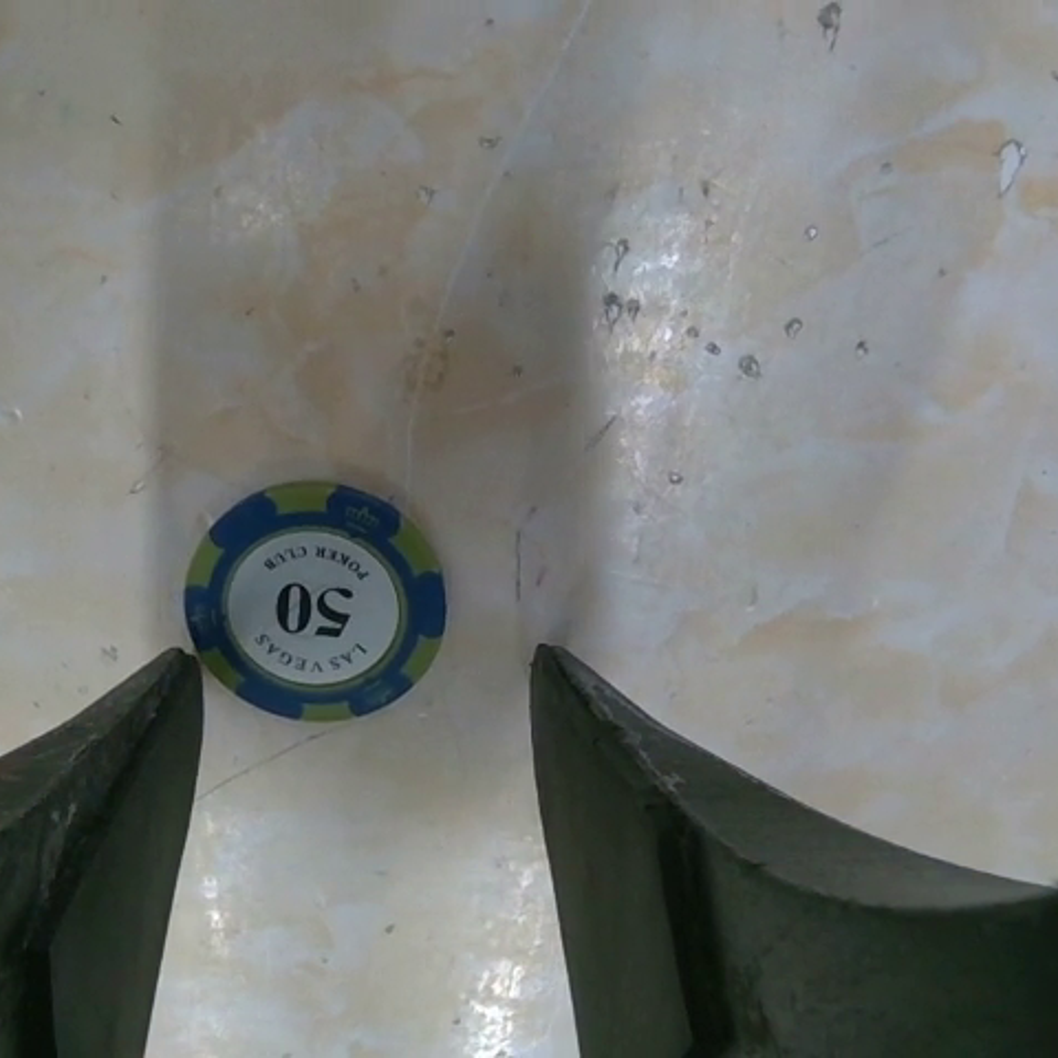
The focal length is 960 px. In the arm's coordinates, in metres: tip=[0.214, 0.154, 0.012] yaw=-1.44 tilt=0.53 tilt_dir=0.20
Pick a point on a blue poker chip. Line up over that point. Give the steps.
Blue poker chip: pixel (316, 605)
Spot straight below the gripper: (366, 660)
Gap right in the image ~ -0.007 m
Gap up in the image ~ 0.010 m
Image right, in the arm's axes = (cos(yaw), sin(yaw)) = (cos(-1.44), sin(-1.44)) = (0.130, -0.991)
Image up, in the arm's axes = (-sin(yaw), cos(yaw)) = (0.991, 0.130)
Move = gap right * image right + gap up * image up = -0.007 * (0.130, -0.991) + 0.010 * (0.991, 0.130) = (0.009, 0.008) m
Goal = tip + move = (0.214, 0.154) + (0.009, 0.008) = (0.223, 0.162) m
Length of the move = sqrt(0.009**2 + 0.008**2) = 0.012 m
Lined up to begin with (within 0.02 m)? 0.012 < 0.02, so yes
